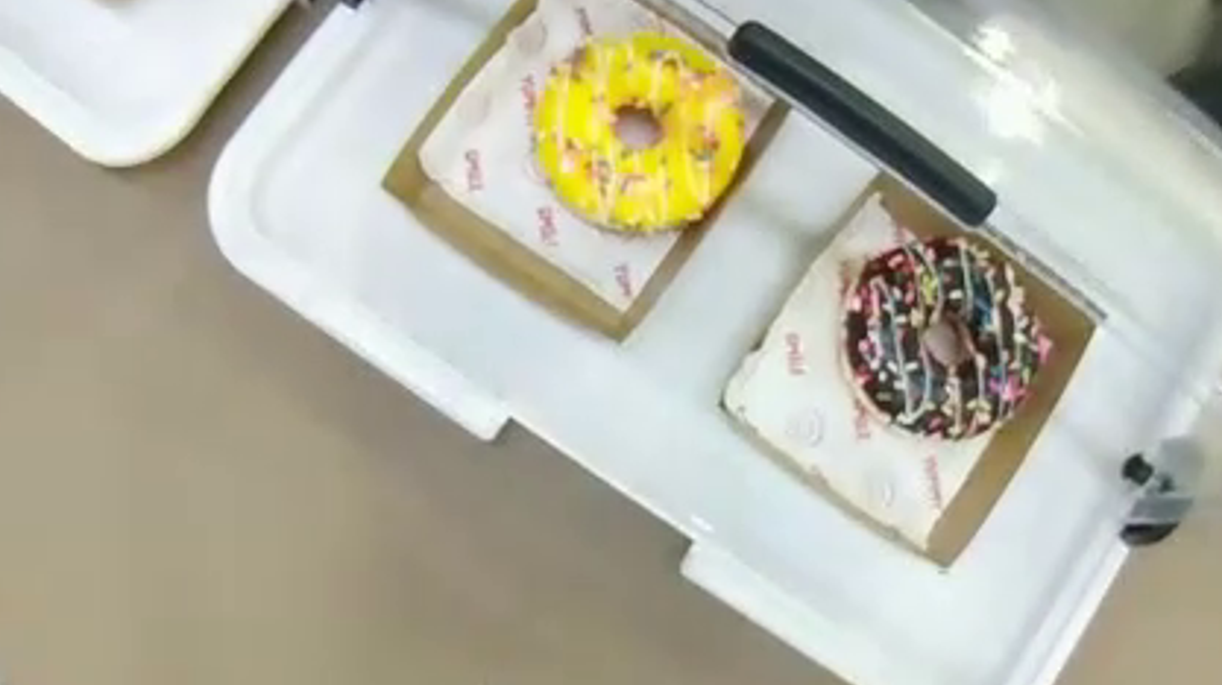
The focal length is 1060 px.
(1) To guard the chocolate donut seen at (948, 282) against a sideways collision with the yellow donut seen at (637, 115), on which side of the chocolate donut seen at (948, 282) should a bumper go, right or left?
Solution: left
(2) If the camera image is displayed rotated a half-turn, which side, left or right, would the chocolate donut seen at (948, 282) be on relative to the yellow donut seen at (637, 115)?
Solution: left
(3) Suppose the gripper picks items starting from the bottom of the frame and working up. Which of the yellow donut seen at (637, 115) or the chocolate donut seen at (948, 282) does it pick first?
Solution: the chocolate donut
